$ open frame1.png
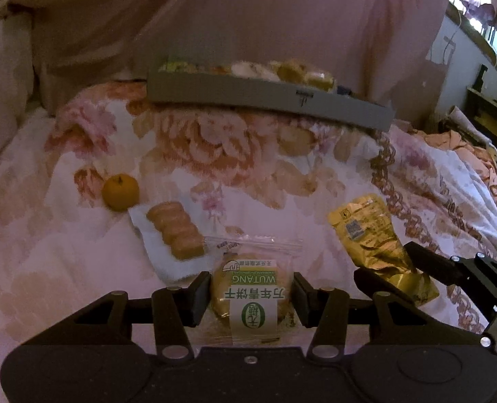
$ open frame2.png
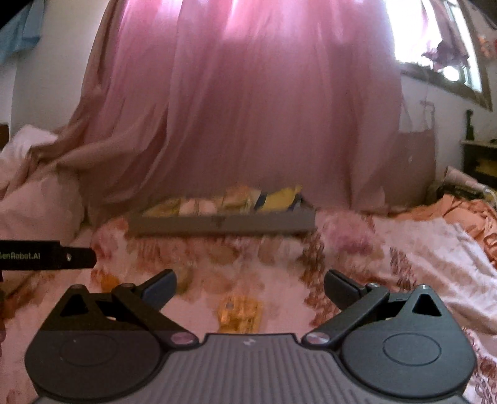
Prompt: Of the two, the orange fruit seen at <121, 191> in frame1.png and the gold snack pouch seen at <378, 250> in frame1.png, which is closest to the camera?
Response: gold snack pouch

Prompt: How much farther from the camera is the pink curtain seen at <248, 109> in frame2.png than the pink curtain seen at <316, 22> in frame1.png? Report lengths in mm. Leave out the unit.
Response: 126

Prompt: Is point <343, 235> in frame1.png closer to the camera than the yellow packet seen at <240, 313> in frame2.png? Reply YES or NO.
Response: YES

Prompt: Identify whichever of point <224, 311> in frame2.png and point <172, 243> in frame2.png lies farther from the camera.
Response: point <172, 243> in frame2.png

